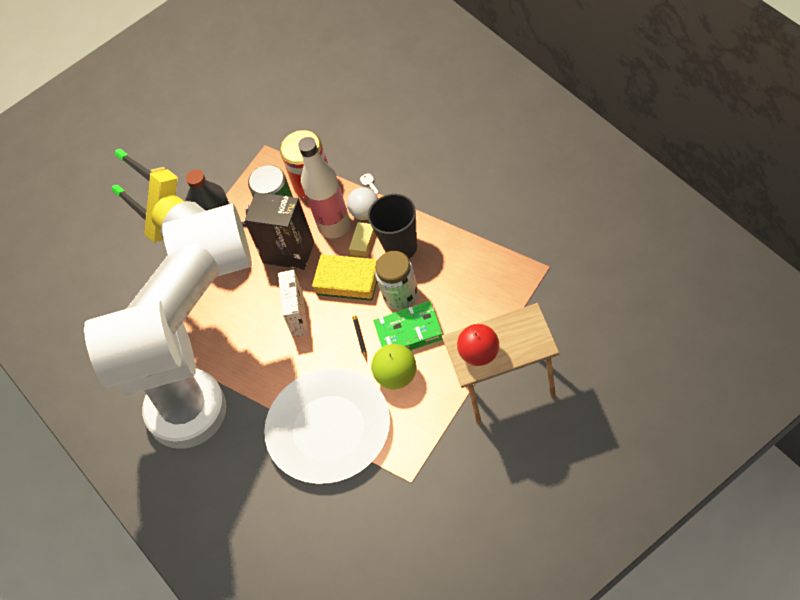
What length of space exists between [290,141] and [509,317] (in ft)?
1.819

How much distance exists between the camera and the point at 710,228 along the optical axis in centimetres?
231.1

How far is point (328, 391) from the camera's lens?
2.249 metres

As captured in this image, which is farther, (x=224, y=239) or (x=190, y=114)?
(x=190, y=114)

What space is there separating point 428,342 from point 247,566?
0.466 metres

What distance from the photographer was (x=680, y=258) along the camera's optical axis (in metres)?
2.290

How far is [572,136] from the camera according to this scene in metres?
2.456

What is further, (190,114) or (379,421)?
(190,114)

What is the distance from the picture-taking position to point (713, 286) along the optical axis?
7.389 ft

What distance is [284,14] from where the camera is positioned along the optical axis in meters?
2.720

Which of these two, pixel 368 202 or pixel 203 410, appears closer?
pixel 203 410

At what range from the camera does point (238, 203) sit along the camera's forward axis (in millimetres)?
2489

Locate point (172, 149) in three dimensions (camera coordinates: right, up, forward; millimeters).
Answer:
(-426, 282, 2581)

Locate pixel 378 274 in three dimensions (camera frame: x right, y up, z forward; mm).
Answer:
(-35, 42, 2247)

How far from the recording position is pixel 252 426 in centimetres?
224.6

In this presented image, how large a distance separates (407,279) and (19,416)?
1228mm

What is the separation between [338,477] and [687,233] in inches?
28.14

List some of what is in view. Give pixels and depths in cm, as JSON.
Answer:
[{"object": "plate", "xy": [327, 426], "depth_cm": 221.9}, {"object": "box", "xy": [279, 230], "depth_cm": 229.6}]
